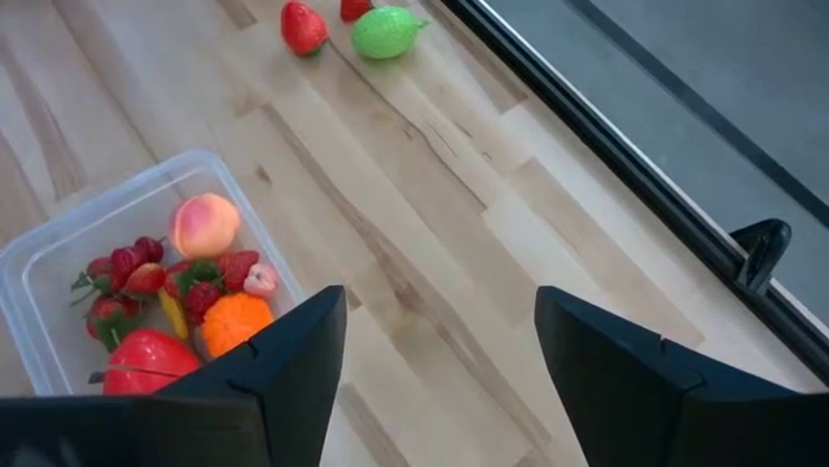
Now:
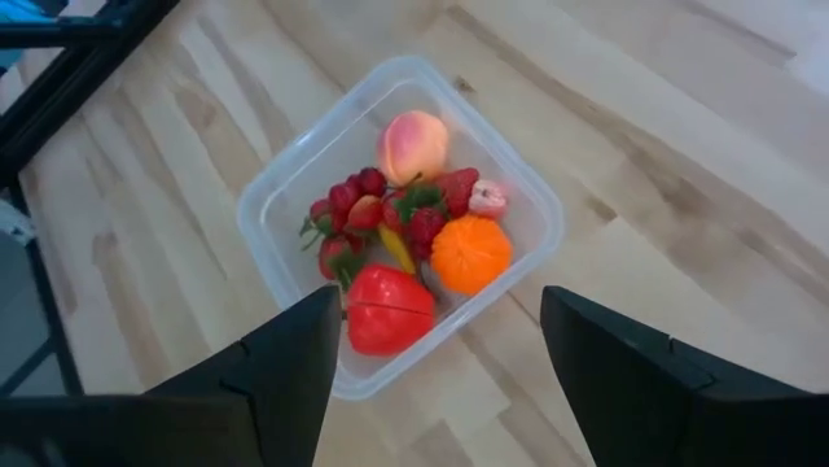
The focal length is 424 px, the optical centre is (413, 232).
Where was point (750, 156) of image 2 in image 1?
[453, 273]
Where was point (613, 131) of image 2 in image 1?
[370, 238]
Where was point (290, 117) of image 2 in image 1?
[86, 165]
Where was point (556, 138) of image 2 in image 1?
[329, 235]
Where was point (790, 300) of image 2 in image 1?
[459, 377]
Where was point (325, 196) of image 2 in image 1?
[108, 256]
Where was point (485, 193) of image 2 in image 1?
[258, 277]
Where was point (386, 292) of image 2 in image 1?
[152, 356]
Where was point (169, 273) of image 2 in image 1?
out of view
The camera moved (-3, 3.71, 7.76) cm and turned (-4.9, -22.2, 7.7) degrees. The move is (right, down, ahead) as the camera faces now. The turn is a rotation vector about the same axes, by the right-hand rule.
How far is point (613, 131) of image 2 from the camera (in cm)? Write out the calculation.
Same point in image 1: (370, 238)
Lens distortion: small
Without the rotation = (370, 238) rotated by (4.9, 22.2, -7.7) degrees = (536, 195)
Disparity in x = 536 − 613 = -77 px
Pixels from centre = 536 − 413 = 123 px
Depth = (focal length × move right − pixels from centre × move ahead) / disparity = (424 × (-3) − 123 × 7.76) / (-77) = (-1272 − 954.48) / (-77) = -2226.48 / (-77) = 28.9 cm
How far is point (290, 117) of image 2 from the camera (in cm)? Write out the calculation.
Same point in image 1: (86, 165)
Lens distortion: small
Without the rotation = (86, 165) rotated by (4.9, 22.2, -7.7) degrees = (287, 170)
Disparity in y = 170 − 117 = 53 px
Pixels from centre = 170 − 232 = -62 px
Depth = (focal length × move down − pixels from centre × move ahead) / disparity = (424 × 3.71 − (-62) × 7.76) / 53 = (1573.04 − (-481.12)) / 53 = 2054.16 / 53 = 38.8 cm
